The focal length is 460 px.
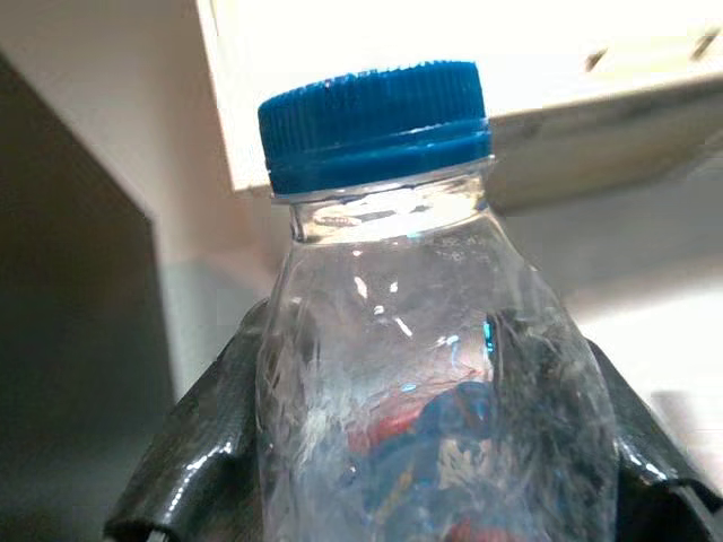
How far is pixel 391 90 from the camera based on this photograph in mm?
60

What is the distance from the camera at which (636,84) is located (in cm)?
49.0

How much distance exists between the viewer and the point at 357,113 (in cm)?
6.1

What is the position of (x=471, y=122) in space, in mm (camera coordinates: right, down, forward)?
(15, -21, 64)

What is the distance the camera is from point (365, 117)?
0.200 ft

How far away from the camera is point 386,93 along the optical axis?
0.198ft

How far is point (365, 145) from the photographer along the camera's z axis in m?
0.062

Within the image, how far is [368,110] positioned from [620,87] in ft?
1.760

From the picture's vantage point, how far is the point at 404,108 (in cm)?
6.1

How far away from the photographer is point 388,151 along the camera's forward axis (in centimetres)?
6.2

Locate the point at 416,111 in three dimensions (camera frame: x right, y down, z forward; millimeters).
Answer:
(7, -21, 61)

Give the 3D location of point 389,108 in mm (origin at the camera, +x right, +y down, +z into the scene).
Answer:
(3, -21, 61)

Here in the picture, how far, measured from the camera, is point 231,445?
2.48 inches

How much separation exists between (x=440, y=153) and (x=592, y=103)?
1.702 feet
